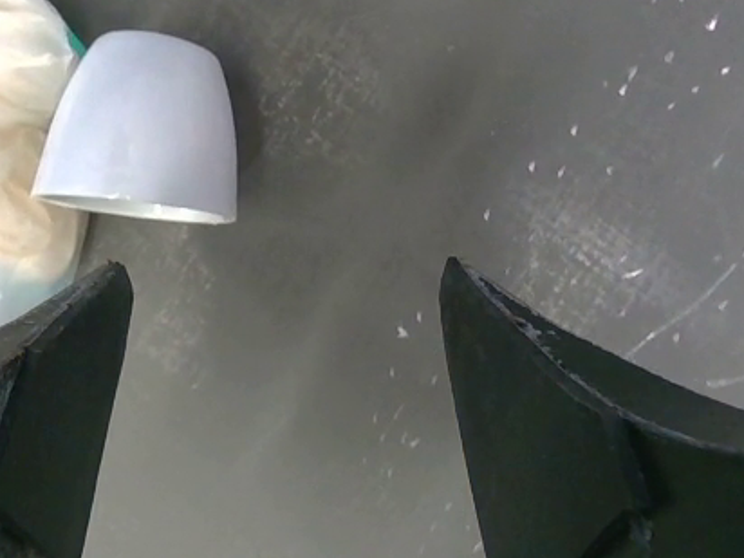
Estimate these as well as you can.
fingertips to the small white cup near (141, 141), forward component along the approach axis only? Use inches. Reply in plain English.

The axial distance from the jaws to the small white cup near (141, 141) is 0.8 inches.

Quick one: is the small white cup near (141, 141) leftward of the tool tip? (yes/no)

Yes.

